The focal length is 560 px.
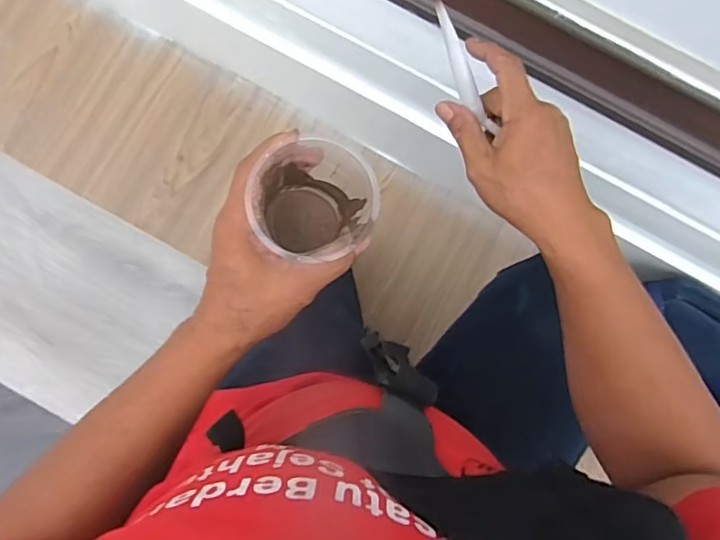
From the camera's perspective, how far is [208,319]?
389 millimetres

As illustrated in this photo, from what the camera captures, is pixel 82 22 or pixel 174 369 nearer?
pixel 174 369

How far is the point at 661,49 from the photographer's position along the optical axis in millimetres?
450

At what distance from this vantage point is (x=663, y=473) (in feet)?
1.437

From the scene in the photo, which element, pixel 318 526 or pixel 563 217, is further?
pixel 563 217

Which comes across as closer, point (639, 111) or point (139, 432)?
point (139, 432)

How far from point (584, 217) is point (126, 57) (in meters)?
0.814

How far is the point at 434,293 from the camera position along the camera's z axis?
0.941m

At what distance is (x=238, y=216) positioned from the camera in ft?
1.228

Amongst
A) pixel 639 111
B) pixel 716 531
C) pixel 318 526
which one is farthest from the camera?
pixel 639 111

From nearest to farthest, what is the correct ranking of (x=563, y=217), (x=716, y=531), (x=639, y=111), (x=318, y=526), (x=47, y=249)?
(x=318, y=526) → (x=716, y=531) → (x=563, y=217) → (x=639, y=111) → (x=47, y=249)

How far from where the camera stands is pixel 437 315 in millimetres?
940

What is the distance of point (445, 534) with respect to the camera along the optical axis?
11.25 inches

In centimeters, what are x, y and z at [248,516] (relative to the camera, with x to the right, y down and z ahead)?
(-5.0, 10.6, 25.3)

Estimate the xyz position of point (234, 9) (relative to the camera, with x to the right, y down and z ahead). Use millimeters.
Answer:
(-171, -354, 718)

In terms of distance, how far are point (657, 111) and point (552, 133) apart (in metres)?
0.185

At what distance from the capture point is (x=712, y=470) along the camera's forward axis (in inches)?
16.56

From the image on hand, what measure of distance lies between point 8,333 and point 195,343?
644 millimetres

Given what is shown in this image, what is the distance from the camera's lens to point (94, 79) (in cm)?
89.9

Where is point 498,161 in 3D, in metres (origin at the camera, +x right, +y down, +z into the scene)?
(0.103, -0.083, 0.420)

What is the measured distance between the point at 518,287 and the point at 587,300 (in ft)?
0.839

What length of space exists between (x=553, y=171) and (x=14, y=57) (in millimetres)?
911

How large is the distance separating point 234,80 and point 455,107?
0.592 m
